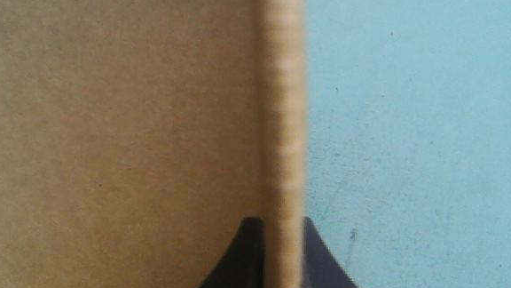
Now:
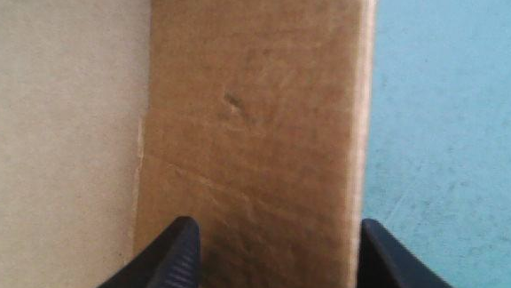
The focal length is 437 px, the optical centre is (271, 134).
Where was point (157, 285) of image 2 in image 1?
on the gripper
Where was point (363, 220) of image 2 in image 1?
on the gripper
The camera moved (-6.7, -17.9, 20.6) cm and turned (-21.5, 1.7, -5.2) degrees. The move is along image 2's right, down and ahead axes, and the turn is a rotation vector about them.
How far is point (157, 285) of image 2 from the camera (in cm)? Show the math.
Same point in image 1: it moves with the camera, so can't triangulate
Estimated depth ≈ 8.4 cm
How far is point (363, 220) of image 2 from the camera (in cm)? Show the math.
Same point in image 1: it moves with the camera, so can't triangulate
Estimated depth ≈ 11.8 cm
